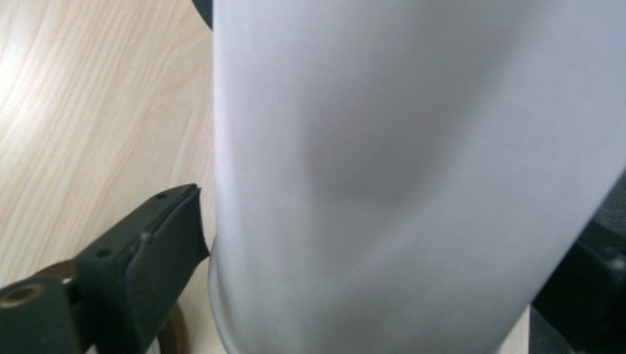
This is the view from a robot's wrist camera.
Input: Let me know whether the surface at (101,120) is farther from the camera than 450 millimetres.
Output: nope
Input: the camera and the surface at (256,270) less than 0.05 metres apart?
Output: nope
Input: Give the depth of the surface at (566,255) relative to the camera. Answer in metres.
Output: around 0.063 metres
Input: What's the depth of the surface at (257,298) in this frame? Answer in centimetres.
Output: around 6.7 centimetres
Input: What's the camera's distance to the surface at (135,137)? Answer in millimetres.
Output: around 211 millimetres
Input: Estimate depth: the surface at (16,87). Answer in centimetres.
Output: around 21.7 centimetres
